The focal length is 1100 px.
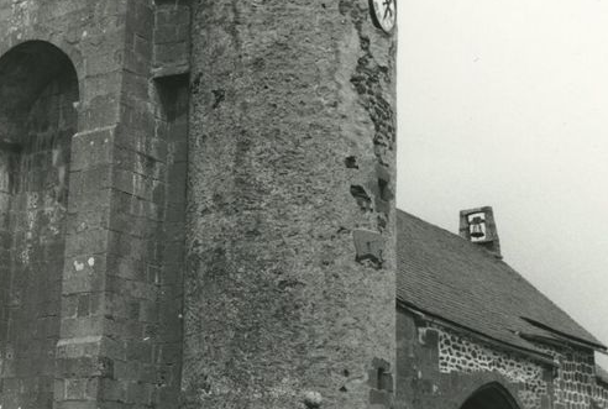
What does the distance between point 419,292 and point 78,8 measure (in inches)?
280

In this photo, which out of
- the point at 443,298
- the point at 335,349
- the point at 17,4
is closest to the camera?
the point at 335,349

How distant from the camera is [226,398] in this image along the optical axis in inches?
503

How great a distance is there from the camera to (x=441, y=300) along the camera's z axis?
1865cm

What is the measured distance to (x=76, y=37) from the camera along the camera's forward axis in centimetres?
1458

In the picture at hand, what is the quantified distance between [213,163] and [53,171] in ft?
10.1

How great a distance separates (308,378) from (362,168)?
2741 mm

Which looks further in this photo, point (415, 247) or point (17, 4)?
point (415, 247)

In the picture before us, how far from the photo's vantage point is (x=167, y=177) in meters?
14.2

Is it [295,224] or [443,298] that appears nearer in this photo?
[295,224]

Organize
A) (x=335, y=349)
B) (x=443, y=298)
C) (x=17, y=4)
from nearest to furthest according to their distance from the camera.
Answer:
(x=335, y=349)
(x=17, y=4)
(x=443, y=298)

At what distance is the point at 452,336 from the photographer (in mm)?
17249

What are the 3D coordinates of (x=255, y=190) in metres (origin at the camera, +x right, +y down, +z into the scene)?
(-0.58, -0.16, 13.23)

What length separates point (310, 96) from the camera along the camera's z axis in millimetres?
13478

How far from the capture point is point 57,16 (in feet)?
48.8

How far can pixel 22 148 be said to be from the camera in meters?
15.9

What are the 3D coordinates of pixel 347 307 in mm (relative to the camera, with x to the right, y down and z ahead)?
(515, 1206, 12951)

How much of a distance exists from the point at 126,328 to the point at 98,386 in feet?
2.75

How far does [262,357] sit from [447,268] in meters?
10.2

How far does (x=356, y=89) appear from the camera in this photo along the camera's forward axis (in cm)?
1391

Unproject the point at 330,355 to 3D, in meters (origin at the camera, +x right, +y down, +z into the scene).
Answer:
(0.31, 1.74, 12.69)

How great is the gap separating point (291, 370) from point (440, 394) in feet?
14.3
